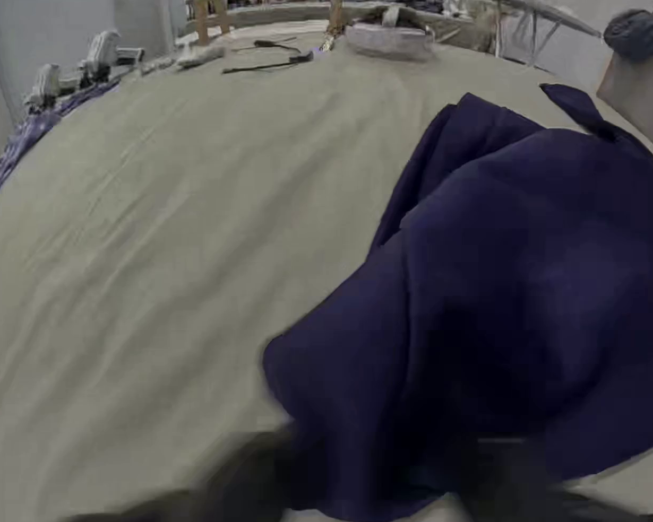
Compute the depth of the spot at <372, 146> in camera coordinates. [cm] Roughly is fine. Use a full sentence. The z-distance from the camera to the spot at <372, 146> is 27 cm.
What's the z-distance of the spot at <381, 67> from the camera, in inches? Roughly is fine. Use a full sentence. In this image, the depth of the spot at <381, 67> is roughly 18 in.
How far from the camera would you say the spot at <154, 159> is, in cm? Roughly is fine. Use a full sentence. The distance between the lens and the spot at <154, 159> is 29 cm.
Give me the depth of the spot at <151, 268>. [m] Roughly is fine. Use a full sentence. Relative to the camera, the spot at <151, 268> sits at a depth of 0.19 m.
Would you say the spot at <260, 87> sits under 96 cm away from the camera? yes
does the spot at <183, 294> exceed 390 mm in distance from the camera no
